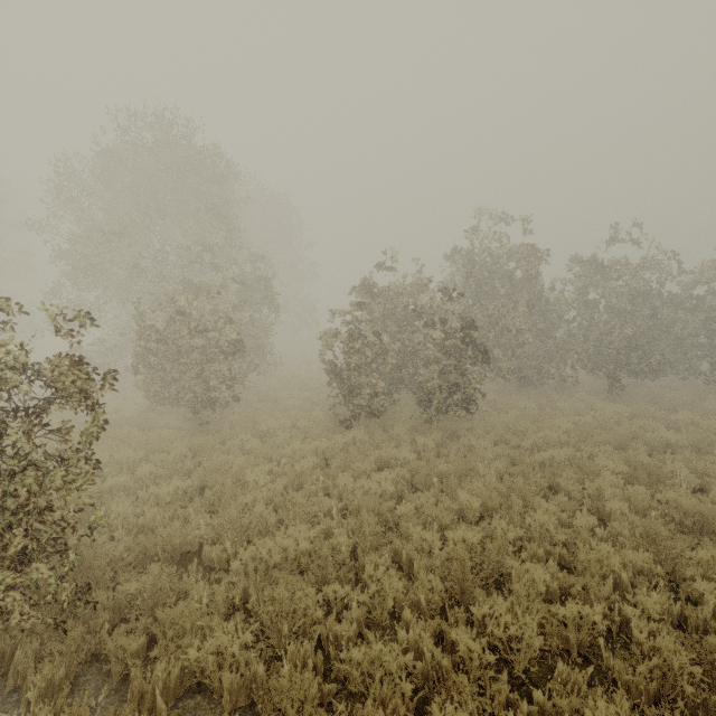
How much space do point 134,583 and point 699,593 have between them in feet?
24.3

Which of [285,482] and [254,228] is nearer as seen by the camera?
[285,482]

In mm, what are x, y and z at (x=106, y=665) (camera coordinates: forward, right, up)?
(3982, -2794, -3416)

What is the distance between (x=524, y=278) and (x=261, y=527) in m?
14.2

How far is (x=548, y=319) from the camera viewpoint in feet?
49.9

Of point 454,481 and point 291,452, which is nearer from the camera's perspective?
point 454,481

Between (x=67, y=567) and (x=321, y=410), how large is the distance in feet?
32.4

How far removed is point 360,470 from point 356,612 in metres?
3.90

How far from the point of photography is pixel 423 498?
675 cm

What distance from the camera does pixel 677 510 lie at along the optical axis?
658 cm

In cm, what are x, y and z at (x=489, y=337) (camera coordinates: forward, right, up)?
(1377, 505, 80)

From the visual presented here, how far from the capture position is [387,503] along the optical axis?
6848mm

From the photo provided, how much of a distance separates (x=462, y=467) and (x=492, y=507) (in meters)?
1.19

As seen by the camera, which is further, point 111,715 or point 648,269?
point 648,269

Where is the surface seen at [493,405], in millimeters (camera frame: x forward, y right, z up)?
(13094, 4972, -1739)

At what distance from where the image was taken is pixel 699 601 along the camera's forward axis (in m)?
4.80

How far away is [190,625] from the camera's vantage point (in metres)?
3.91

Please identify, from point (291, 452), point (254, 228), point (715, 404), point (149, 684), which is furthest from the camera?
point (254, 228)

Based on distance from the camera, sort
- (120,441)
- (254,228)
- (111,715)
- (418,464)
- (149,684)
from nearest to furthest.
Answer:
1. (111,715)
2. (149,684)
3. (418,464)
4. (120,441)
5. (254,228)

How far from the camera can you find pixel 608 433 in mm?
10203

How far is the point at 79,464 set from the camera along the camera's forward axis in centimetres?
410

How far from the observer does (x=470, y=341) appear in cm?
963
